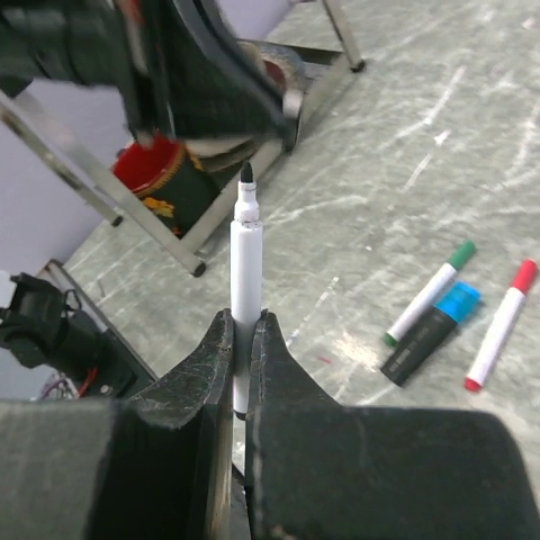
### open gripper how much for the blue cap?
Around 2.4 cm across.

